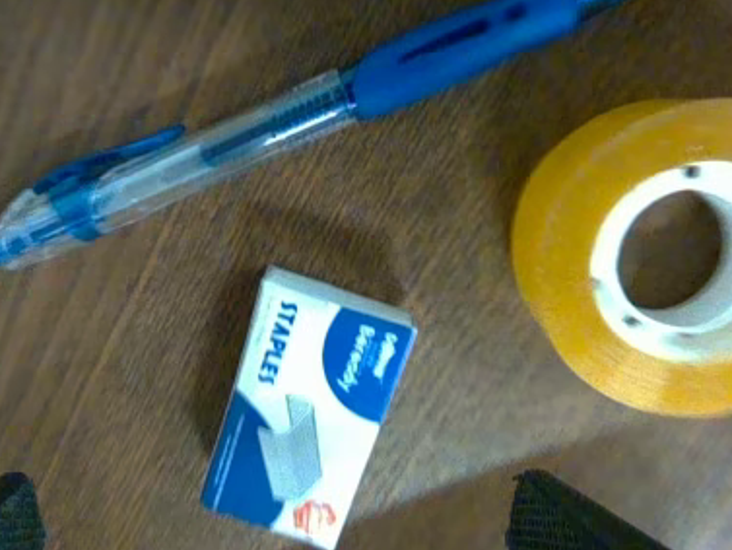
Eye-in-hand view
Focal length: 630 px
### left or right of the gripper, the tape roll at column 694, row 358?
Right

### How far back from the lens is the tape roll at column 694, row 358?
111 millimeters

### Going by the picture from the wrist, should the gripper shift up or shift down to point at the tape roll at column 694, row 358?
Up

